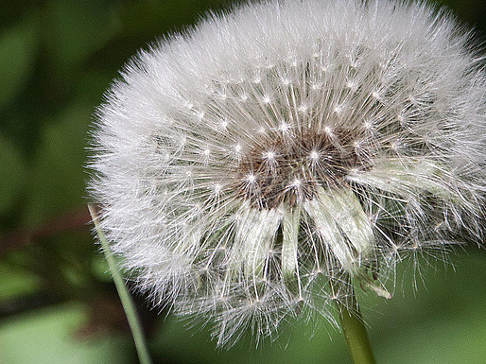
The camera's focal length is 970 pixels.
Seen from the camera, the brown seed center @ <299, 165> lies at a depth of ten centimetres.
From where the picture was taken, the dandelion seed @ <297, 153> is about ten centimetres away.
